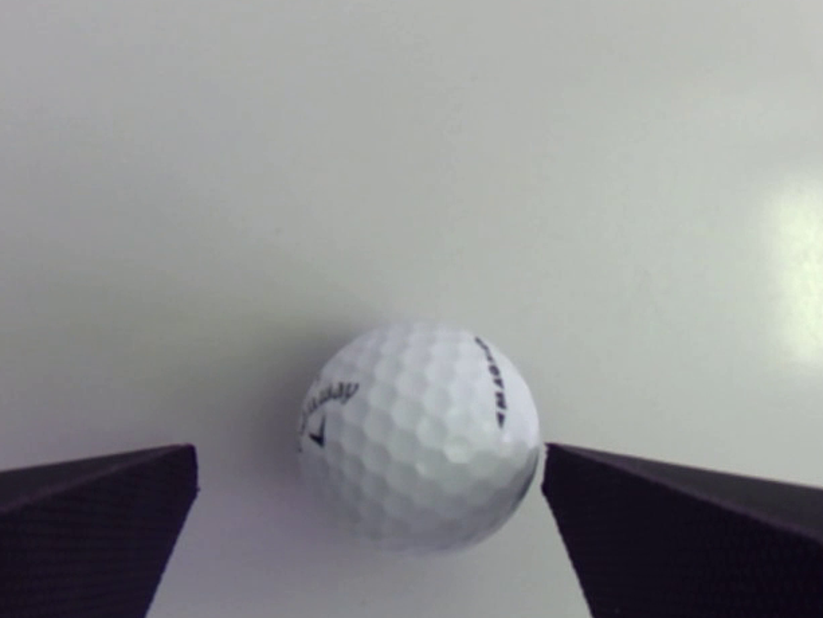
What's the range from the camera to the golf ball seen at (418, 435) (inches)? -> I'd estimate 3.7 in.
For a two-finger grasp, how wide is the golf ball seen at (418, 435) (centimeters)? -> The golf ball seen at (418, 435): about 4.1 cm.
